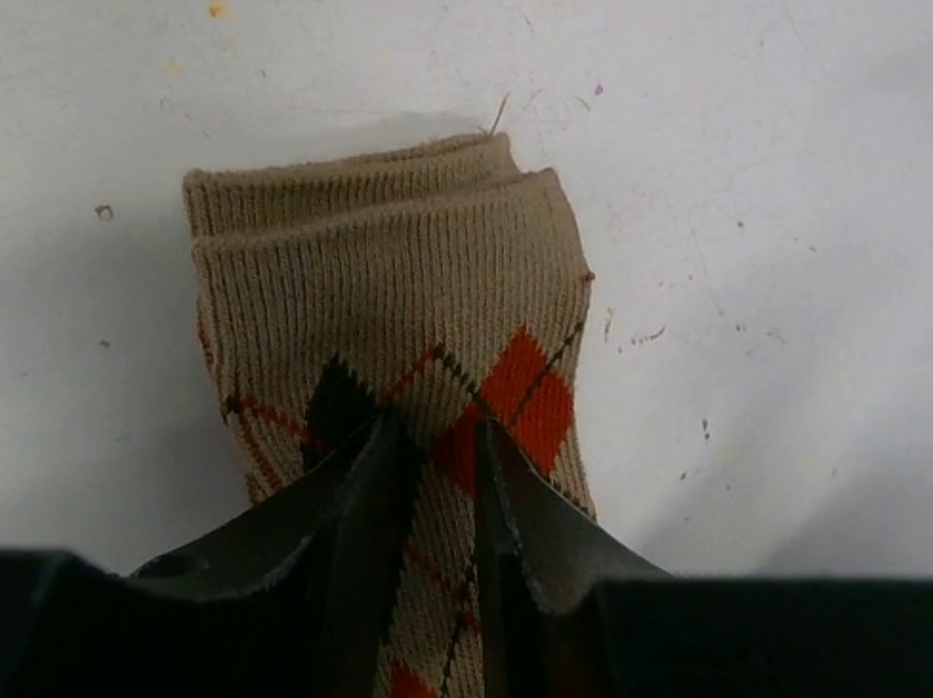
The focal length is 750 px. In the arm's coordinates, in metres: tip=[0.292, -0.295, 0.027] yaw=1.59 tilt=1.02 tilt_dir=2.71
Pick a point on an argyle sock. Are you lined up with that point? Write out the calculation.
Argyle sock: at (434, 304)
Going straight down, the gripper lands at: (433, 431)
Offset right in the image ≈ -0.006 m
Offset up in the image ≈ 0.025 m
Image right, in the arm's axes = (cos(yaw), sin(yaw)) = (cos(1.59), sin(1.59)) = (-0.019, 1.000)
Image up, in the arm's axes = (-sin(yaw), cos(yaw)) = (-1.000, -0.019)
Move = offset right × image right + offset up × image up = -0.006 × (-0.019, 1.000) + 0.025 × (-1.000, -0.019) = (-0.025, -0.006) m
New position = tip + move = (0.292, -0.295) + (-0.025, -0.006) = (0.267, -0.301) m
Length of the move = √((-0.025)² + (-0.006)²) = 0.026 m
Lined up (within 0.02 m)? 0.026 ≥ 0.02, so no
